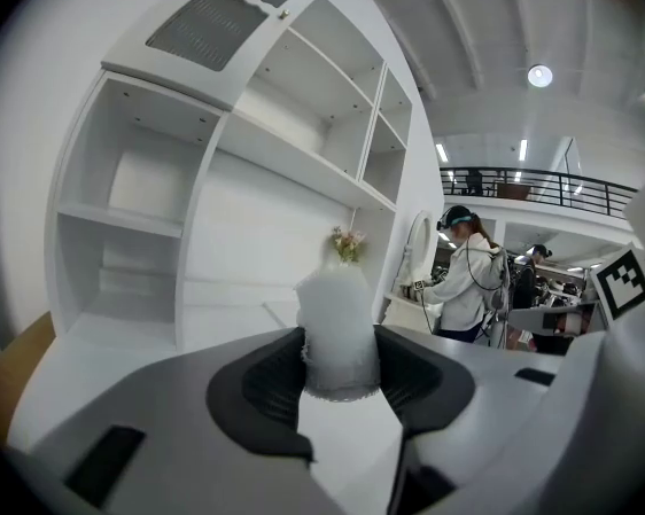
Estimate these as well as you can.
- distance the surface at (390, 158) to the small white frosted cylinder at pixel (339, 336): 0.88 metres.
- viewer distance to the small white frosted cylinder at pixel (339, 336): 0.10 metres.
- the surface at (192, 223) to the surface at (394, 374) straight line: 0.36 metres.
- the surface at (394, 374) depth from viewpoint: 0.08 metres.
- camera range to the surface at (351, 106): 0.50 metres.
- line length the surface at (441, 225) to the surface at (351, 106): 1.09 metres.
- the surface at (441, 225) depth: 1.15 metres.
